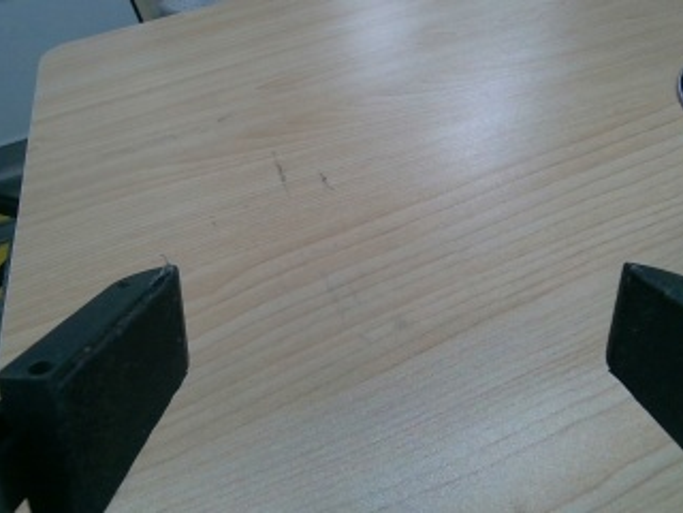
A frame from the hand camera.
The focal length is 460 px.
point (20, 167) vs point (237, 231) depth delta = 1.139 metres
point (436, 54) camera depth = 0.332 metres
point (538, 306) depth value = 0.190 metres
